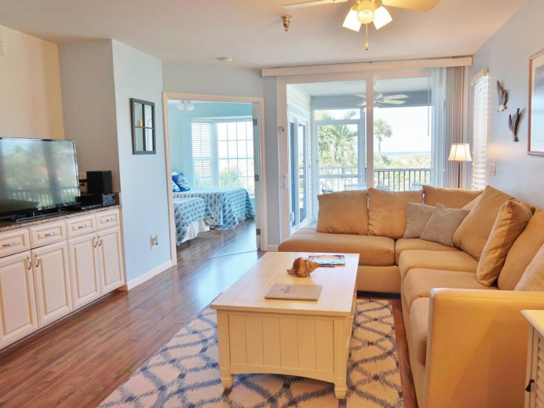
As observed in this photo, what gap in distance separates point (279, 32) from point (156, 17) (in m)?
1.09

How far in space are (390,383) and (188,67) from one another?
14.0 feet

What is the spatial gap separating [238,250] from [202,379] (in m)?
3.41

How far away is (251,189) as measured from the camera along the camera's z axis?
8930mm

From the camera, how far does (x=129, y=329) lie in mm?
3298

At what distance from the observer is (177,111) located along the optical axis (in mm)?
8921

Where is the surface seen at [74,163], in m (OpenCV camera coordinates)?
(-1.78, -0.37, 3.86)

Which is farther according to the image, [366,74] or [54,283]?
[366,74]

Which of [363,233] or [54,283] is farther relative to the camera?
[363,233]

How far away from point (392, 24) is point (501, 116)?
130cm

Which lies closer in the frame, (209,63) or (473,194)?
(473,194)

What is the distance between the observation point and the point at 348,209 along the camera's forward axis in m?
4.39

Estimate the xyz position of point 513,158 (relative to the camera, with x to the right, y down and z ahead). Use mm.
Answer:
(2021, -377, 3408)

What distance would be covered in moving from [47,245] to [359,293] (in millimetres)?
2703

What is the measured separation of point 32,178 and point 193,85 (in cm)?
242

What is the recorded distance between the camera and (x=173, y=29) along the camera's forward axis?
12.3 feet

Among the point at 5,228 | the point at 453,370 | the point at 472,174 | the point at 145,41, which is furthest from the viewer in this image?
the point at 472,174

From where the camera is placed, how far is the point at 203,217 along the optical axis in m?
7.23

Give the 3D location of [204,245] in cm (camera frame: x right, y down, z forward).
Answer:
(-101, 63, 629)

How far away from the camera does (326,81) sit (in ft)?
17.4

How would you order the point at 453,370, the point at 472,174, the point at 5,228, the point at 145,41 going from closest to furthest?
1. the point at 453,370
2. the point at 5,228
3. the point at 145,41
4. the point at 472,174

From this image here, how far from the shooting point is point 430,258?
3.19m

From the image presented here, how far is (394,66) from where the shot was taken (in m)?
5.04
